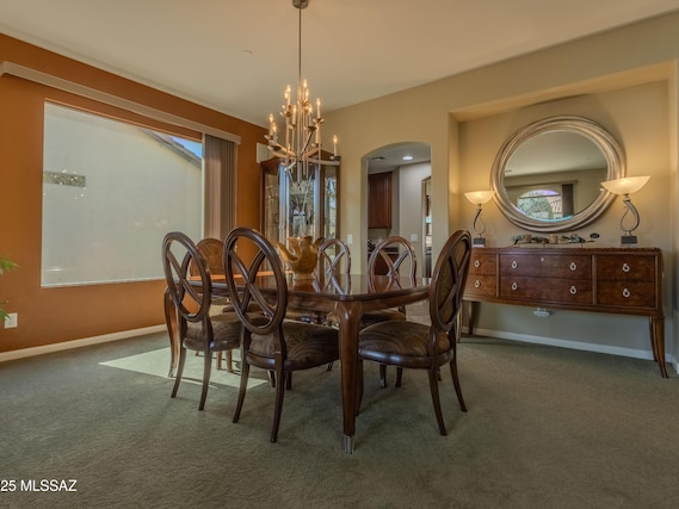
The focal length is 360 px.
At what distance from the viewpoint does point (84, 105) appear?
3572 millimetres

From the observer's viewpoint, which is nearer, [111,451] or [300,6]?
[111,451]

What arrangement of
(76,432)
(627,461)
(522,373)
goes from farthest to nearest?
(522,373), (76,432), (627,461)

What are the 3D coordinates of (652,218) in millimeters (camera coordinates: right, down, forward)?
(2679, -306, 2982)

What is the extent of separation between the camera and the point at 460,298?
1.97m

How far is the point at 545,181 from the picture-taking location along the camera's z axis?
137 inches

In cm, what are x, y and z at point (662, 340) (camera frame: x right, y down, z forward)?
(239, 63, 256)

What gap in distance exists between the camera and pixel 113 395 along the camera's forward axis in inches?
93.0

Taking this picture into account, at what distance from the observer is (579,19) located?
2814mm

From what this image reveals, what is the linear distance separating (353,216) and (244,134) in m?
1.96

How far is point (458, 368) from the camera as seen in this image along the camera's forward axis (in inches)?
110

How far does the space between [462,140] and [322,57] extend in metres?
1.75

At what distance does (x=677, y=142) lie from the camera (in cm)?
264

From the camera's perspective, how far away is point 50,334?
3.41 m

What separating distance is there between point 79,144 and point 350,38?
294 cm

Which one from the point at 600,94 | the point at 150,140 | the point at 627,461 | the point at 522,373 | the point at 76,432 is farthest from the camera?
the point at 150,140

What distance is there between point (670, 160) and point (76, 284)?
5448mm

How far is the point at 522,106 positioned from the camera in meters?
3.58

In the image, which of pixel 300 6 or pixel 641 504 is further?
pixel 300 6

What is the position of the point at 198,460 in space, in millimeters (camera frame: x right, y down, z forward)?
(-610, 901, 1607)

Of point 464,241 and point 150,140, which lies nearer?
point 464,241

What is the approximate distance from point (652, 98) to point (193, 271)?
4378 mm

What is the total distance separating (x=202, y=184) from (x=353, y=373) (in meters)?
3.83
